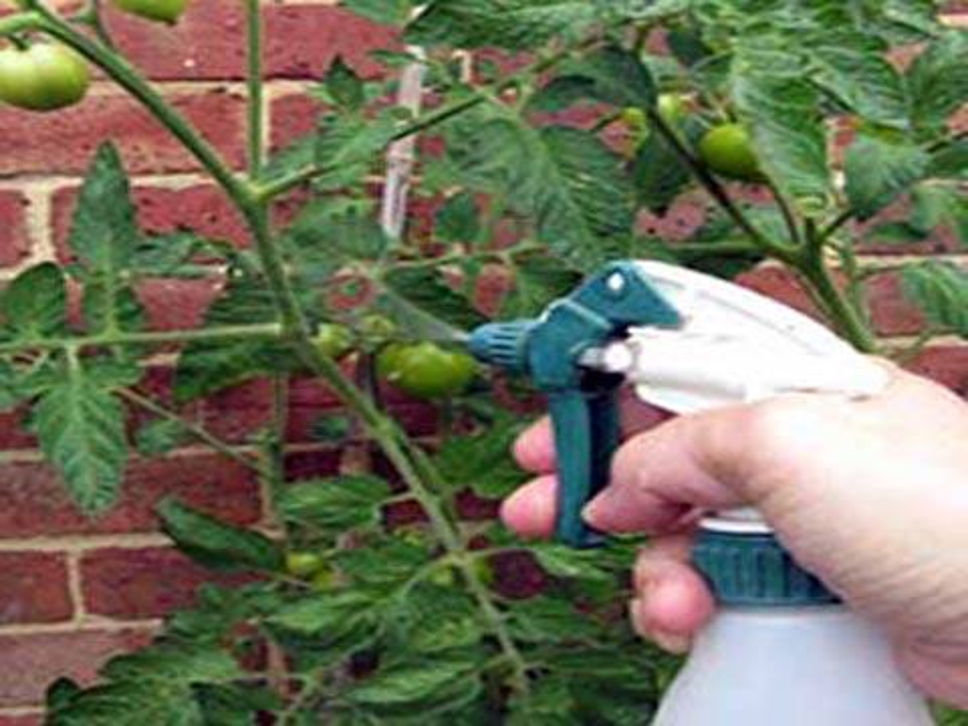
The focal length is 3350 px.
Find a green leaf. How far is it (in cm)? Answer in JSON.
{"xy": [553, 182], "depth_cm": 158.3}
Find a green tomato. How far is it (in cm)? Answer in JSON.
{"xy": [426, 370], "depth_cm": 186.0}
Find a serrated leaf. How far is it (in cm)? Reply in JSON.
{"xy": [783, 122], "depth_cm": 146.0}
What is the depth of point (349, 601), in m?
1.681
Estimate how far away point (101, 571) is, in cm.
214.0
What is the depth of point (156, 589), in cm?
214.7
